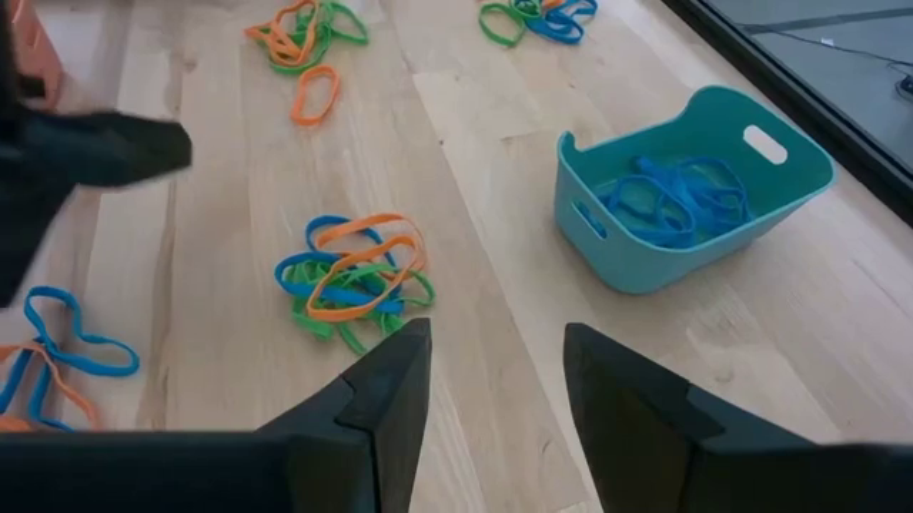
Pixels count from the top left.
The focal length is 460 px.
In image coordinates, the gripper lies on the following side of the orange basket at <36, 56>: right.
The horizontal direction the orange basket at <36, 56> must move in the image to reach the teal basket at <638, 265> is right.
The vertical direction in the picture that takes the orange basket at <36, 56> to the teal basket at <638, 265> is down.
